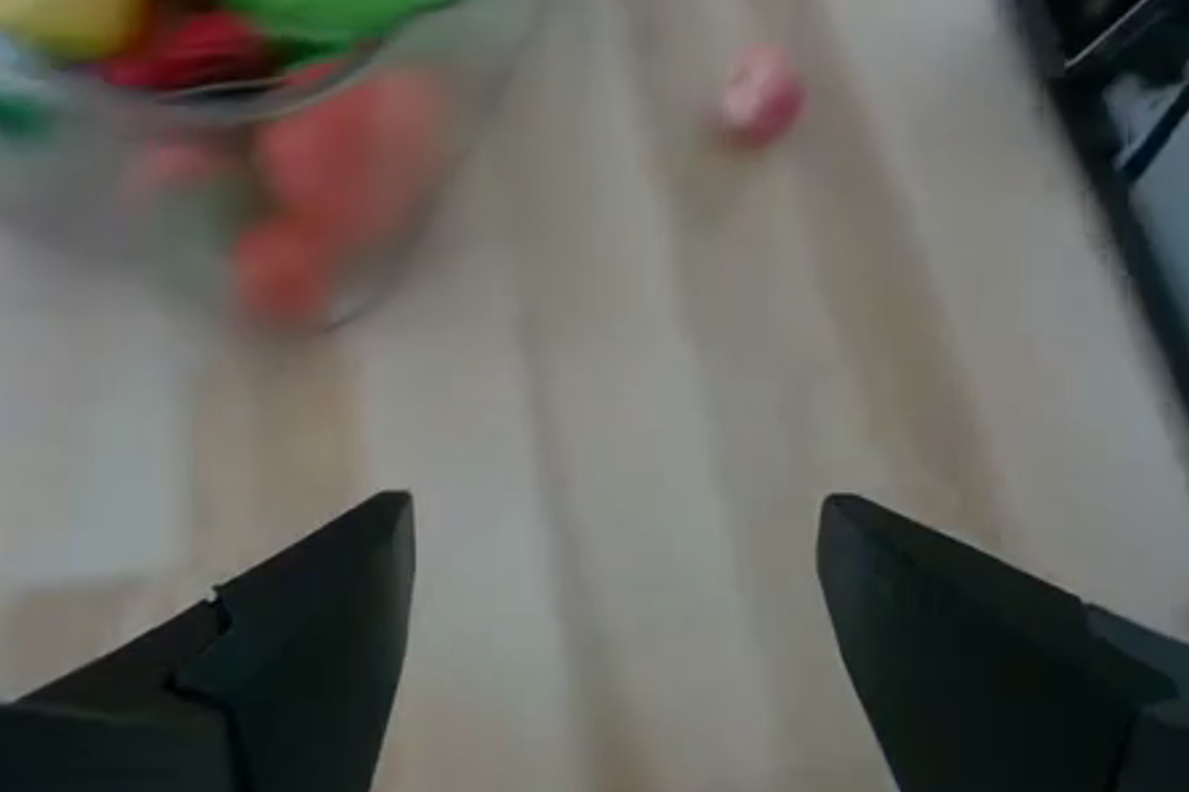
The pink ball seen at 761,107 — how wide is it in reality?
2.3 cm
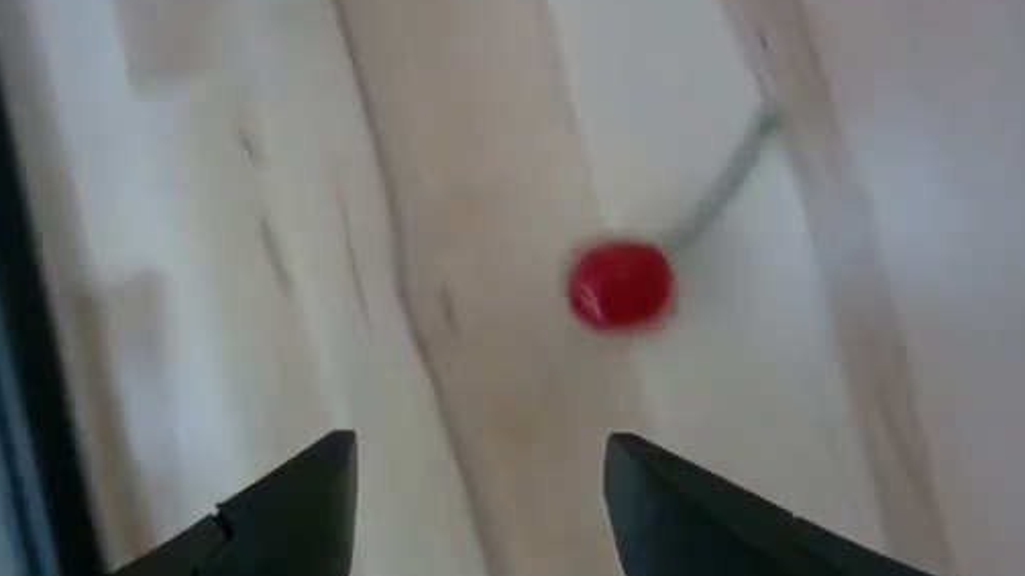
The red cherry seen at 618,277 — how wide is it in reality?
2.4 cm
